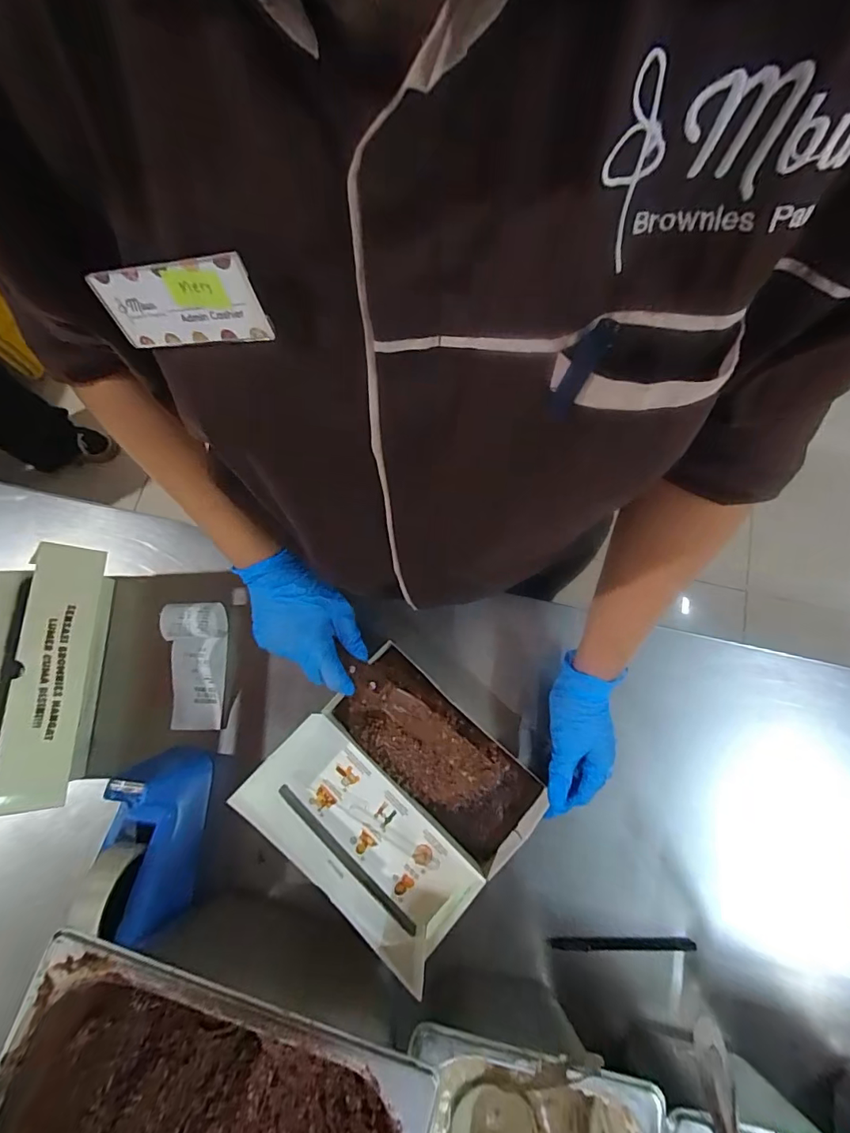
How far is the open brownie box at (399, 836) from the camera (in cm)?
47.1
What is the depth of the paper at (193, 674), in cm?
53.2
